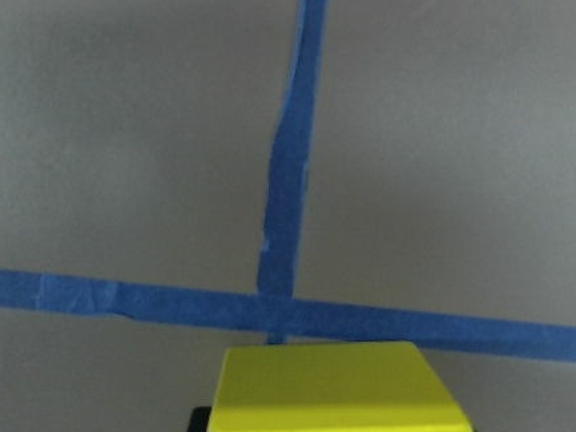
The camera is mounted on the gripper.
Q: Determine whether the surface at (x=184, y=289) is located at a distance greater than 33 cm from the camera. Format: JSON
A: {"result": false}
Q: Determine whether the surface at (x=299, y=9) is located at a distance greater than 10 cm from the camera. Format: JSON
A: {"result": true}
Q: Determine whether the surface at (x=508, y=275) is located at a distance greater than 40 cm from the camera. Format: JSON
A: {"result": false}
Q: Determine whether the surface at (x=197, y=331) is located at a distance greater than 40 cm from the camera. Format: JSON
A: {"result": false}
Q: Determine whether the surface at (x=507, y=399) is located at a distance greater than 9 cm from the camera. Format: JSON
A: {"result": true}
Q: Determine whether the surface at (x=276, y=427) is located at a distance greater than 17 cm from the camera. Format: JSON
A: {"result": false}
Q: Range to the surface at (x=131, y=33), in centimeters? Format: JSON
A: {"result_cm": 15.2}
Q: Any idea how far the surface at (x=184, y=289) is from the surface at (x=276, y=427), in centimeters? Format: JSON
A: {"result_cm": 5.5}
